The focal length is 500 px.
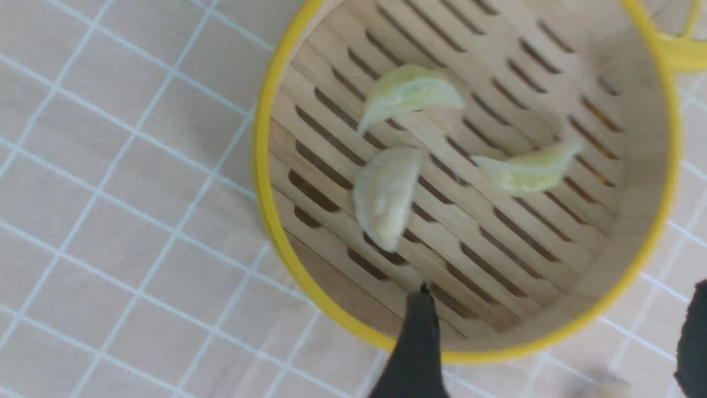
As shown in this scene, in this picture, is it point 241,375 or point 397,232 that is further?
point 241,375

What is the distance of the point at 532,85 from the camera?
310mm

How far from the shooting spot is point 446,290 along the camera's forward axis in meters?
0.286

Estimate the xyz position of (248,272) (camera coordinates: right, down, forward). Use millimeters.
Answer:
(-72, 39, 310)

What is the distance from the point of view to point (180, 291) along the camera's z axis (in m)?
0.303

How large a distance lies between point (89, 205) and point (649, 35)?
13.23 inches

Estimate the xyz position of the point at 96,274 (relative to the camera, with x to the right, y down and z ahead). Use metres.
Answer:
(-0.157, 0.039, 0.296)

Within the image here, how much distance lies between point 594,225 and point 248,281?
0.213 m

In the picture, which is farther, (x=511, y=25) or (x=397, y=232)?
(x=511, y=25)

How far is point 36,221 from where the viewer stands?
29.2 cm

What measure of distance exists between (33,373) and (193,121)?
172mm

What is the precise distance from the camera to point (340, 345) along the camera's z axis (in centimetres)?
31.9

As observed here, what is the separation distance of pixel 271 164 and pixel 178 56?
9.6 centimetres

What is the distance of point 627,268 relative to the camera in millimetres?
287

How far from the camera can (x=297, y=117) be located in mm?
287

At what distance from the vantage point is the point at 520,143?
30.6 cm

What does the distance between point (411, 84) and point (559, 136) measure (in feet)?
0.315

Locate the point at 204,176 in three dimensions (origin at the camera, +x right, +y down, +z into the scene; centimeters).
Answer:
(-9.8, -1.9, 30.7)

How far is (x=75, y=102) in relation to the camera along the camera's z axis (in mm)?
297

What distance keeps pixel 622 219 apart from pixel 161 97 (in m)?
0.290
